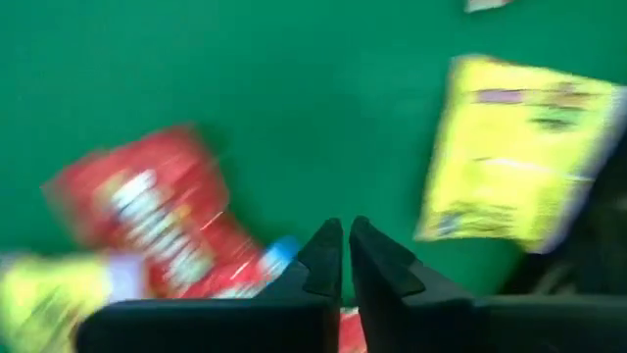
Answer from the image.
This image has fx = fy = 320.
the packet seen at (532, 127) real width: 7.8 cm
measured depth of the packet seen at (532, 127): 13.9 cm
